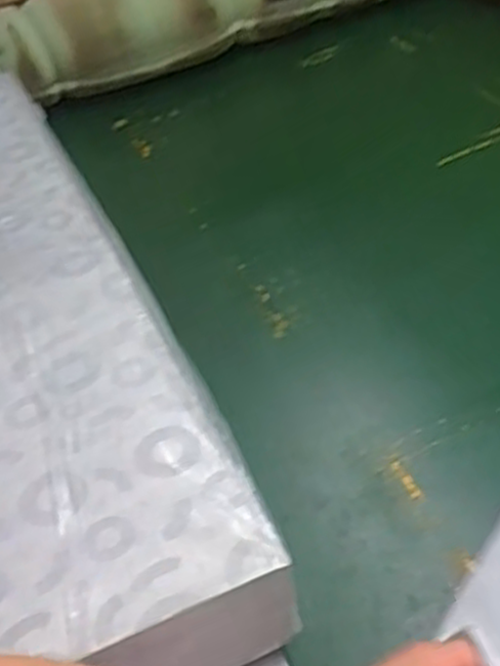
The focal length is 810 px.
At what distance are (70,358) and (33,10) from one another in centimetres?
77.1

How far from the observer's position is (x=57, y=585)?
20.76 inches

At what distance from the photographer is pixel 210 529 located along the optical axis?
0.542 metres

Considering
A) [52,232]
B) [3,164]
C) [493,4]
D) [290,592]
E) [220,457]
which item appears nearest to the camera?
[290,592]

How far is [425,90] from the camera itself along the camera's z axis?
1.192m

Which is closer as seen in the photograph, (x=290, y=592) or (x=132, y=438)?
(x=290, y=592)

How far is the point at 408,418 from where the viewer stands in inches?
29.15

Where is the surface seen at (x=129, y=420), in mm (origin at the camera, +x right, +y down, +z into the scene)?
(-92, 69, 629)

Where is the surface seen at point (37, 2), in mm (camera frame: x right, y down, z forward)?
(-304, -470, 1269)

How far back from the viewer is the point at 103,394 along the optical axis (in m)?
0.658

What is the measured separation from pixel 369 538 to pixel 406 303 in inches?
12.45

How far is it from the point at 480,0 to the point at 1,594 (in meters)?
1.179

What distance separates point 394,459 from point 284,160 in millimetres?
506

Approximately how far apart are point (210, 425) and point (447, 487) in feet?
0.702

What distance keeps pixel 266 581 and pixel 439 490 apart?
0.727 ft

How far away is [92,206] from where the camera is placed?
2.897 feet

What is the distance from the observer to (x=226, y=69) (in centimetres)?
134.2

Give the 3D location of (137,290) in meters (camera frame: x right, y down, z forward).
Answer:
(-0.100, -0.036, 0.750)

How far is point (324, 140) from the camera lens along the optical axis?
3.671 feet

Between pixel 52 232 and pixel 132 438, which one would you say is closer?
pixel 132 438

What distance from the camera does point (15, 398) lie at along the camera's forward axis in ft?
2.199

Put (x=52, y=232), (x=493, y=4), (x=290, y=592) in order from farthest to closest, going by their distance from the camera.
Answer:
(x=493, y=4)
(x=52, y=232)
(x=290, y=592)
